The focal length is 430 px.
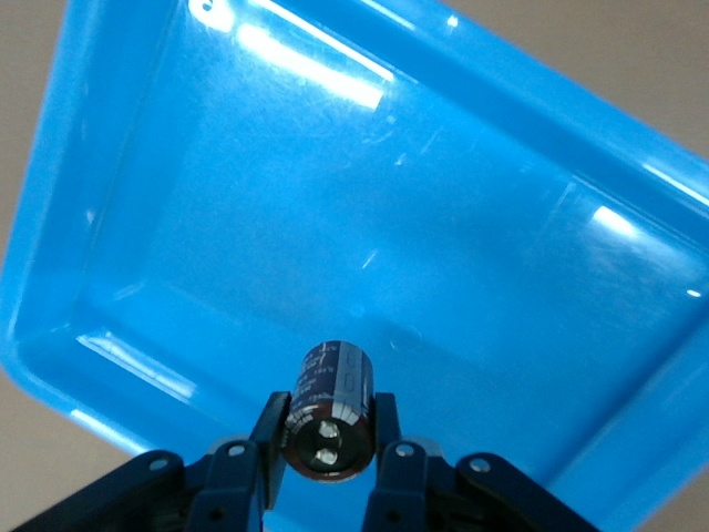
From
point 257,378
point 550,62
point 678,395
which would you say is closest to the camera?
point 550,62

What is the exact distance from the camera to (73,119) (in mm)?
188

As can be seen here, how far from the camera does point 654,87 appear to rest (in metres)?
0.177

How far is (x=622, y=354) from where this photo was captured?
21.2cm

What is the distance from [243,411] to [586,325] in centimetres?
19.4

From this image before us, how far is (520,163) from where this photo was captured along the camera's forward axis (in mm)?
193

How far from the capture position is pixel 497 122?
184 millimetres

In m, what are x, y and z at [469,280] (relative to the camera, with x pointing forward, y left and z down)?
(0.212, -0.055, 0.005)

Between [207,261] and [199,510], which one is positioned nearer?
[199,510]

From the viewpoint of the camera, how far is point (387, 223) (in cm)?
20.9

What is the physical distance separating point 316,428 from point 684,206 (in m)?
0.164

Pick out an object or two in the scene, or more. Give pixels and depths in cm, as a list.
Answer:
- capacitor [328, 407]: 13.2 cm

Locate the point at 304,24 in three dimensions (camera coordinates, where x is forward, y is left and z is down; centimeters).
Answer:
(18.8, 2.4, -10.8)

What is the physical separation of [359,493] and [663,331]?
18.8cm

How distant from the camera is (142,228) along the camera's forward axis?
227 mm

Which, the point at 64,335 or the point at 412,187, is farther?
the point at 64,335

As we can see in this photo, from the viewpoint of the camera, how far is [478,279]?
211 mm

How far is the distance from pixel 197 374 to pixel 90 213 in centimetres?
10.5
